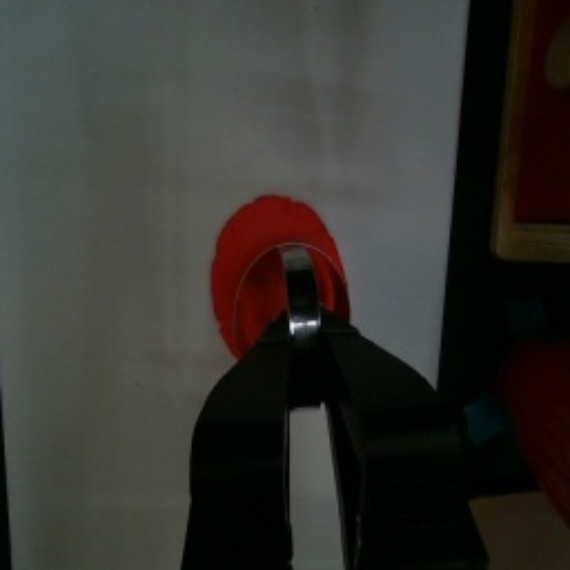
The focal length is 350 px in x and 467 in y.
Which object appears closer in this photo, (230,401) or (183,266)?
(230,401)

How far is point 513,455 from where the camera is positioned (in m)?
0.252

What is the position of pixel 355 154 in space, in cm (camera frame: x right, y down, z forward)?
(4.7, -6.4, 22.8)

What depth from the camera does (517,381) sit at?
0.228 metres

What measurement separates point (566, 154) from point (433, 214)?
2.94 inches

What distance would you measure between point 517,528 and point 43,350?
1.143 feet

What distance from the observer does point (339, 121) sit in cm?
22.6

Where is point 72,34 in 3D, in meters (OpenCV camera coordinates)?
(-0.128, -0.115, 0.210)

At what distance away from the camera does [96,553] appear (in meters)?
0.241

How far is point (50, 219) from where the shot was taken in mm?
219

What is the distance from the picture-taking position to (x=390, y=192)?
233 mm

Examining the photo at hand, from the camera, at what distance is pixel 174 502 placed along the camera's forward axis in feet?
0.790

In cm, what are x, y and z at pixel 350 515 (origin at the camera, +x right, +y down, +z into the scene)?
(1.9, 4.9, 9.9)

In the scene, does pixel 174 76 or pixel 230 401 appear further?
pixel 174 76

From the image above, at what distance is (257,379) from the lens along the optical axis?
90 mm

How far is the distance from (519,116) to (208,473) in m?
0.260

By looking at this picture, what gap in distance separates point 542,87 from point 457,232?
0.081 m

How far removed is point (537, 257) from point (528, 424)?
0.083 metres

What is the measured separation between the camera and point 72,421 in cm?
23.2

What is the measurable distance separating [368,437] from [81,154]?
0.729ft

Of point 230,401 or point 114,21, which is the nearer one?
point 230,401
